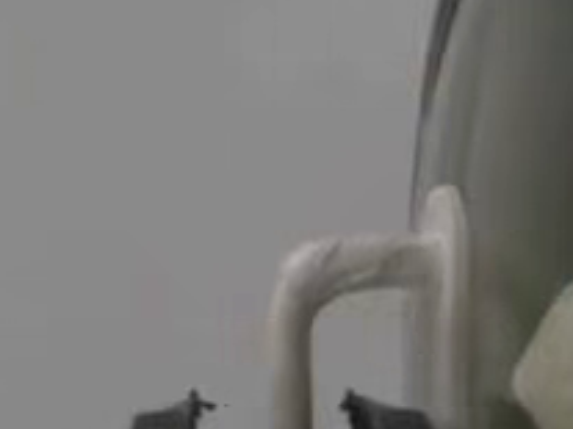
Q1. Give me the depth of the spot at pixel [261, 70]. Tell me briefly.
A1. 52.8 cm or so.

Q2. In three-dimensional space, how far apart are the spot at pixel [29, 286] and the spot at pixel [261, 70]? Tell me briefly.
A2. About 18.0 cm apart.

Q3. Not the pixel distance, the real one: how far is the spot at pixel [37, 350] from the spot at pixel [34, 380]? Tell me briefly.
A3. 1.7 cm or so.

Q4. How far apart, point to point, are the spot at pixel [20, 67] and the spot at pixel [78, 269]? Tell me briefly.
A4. I get 12.0 cm.

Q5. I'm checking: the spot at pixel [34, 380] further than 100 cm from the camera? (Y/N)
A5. N

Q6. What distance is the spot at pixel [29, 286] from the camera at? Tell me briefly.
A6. Somewhere near 50.1 cm.

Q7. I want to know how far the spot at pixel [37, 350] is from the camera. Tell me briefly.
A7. About 49.9 cm from the camera.

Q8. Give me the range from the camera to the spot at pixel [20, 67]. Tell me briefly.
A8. It's about 51.1 cm away.

